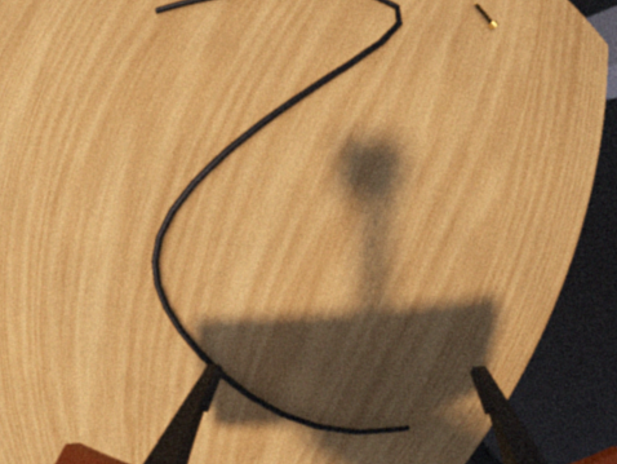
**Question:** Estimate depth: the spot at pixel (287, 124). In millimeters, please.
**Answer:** 145 mm

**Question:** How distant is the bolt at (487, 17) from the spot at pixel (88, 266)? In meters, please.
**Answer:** 0.281 m

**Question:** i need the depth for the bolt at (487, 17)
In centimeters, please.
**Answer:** 14.2 cm

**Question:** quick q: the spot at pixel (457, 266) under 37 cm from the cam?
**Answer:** yep

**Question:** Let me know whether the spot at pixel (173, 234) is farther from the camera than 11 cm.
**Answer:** yep

